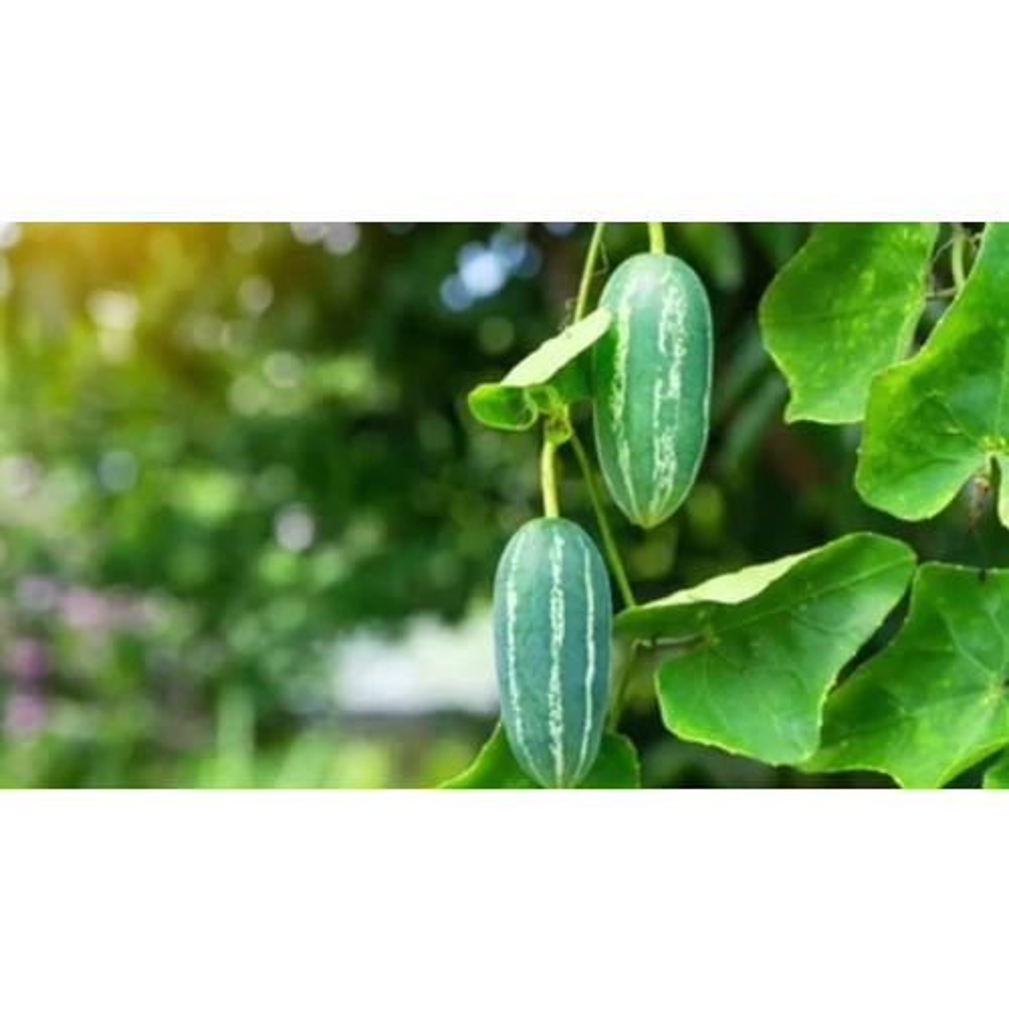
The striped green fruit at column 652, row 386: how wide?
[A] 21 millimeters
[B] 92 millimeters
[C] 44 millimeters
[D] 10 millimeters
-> A
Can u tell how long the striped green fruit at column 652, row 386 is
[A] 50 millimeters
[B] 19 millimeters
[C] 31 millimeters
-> A
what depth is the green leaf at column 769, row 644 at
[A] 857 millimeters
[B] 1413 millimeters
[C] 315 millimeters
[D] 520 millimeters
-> D
